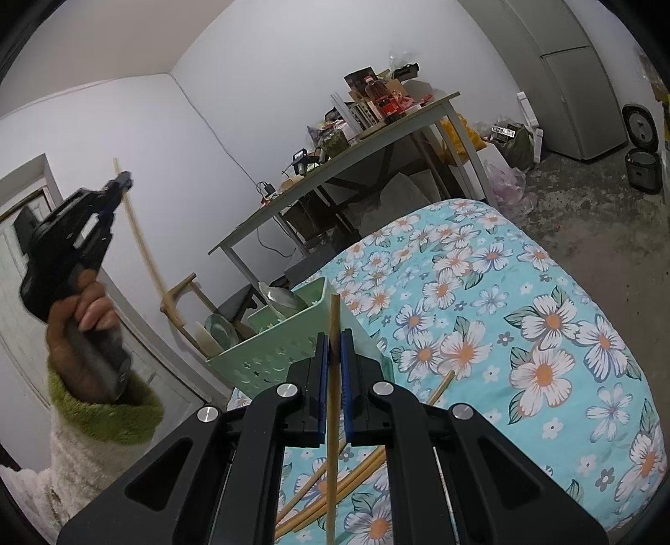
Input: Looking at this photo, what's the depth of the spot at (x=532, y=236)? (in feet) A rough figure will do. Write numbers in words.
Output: Three feet
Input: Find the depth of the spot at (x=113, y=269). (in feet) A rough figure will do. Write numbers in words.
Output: Three feet
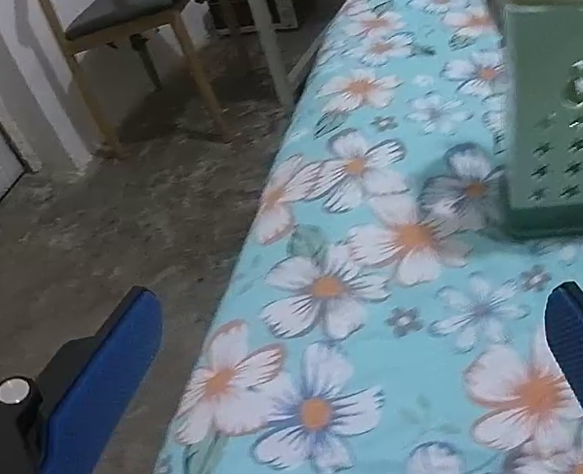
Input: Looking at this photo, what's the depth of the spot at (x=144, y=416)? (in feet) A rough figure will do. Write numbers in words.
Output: Three feet
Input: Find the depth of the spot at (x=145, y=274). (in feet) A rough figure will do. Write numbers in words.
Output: Three feet
